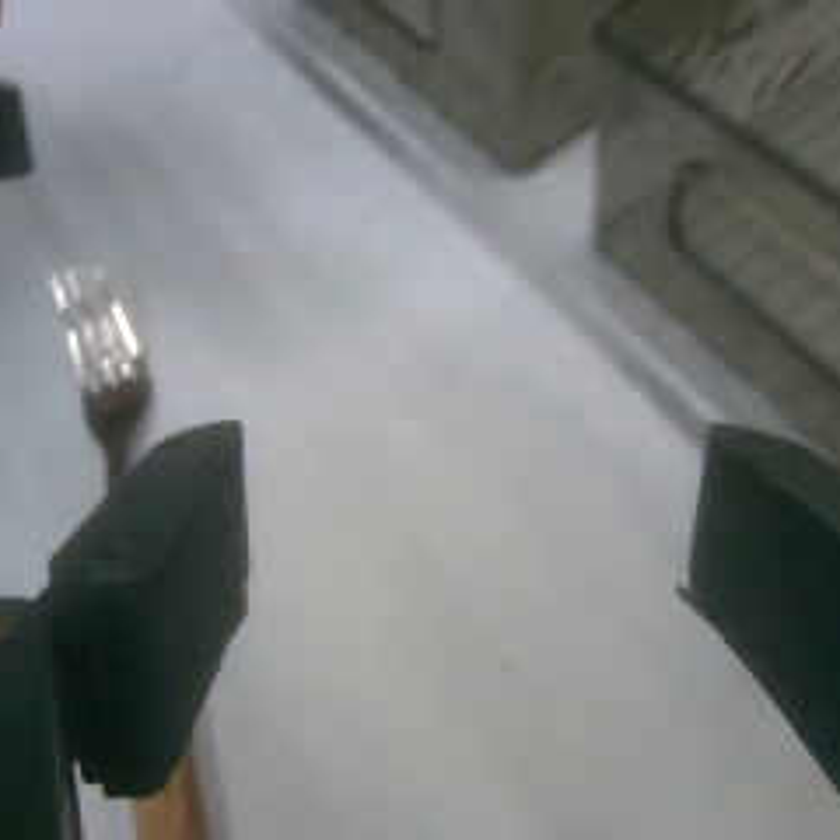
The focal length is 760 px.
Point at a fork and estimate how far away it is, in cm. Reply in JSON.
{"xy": [110, 369], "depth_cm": 25.1}
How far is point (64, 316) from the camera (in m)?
0.266
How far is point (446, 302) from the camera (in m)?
0.242
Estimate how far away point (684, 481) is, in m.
0.205
